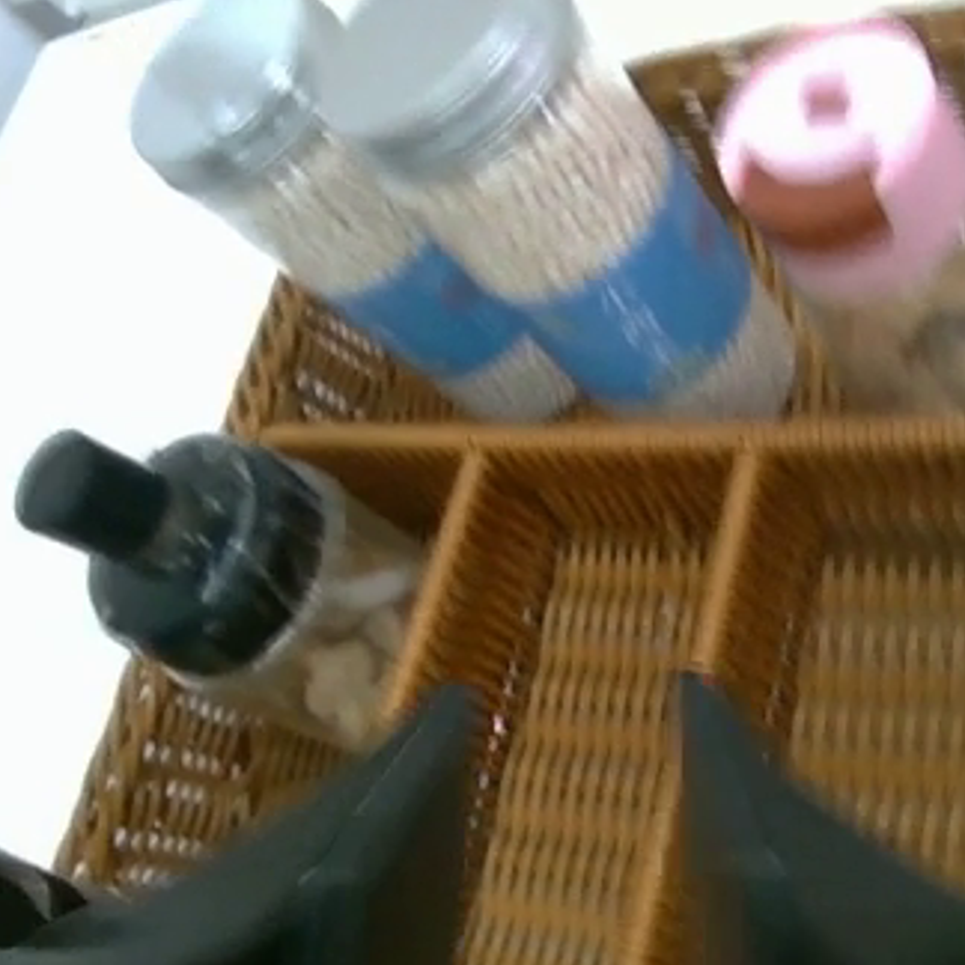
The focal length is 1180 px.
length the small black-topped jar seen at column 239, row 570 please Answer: ~102 mm
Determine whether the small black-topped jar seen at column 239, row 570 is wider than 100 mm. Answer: no
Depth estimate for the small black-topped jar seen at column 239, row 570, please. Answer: ~272 mm
